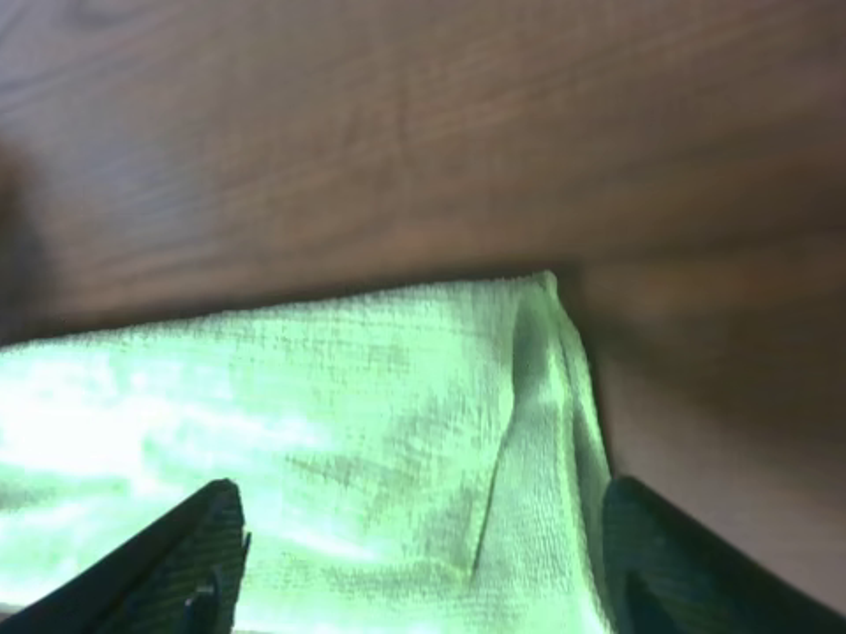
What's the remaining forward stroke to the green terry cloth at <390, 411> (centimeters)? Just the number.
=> 7.1
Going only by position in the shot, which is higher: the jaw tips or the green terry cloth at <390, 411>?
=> the green terry cloth at <390, 411>
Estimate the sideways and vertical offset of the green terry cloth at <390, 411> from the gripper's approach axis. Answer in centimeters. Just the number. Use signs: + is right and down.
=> [-0.7, 2.6]
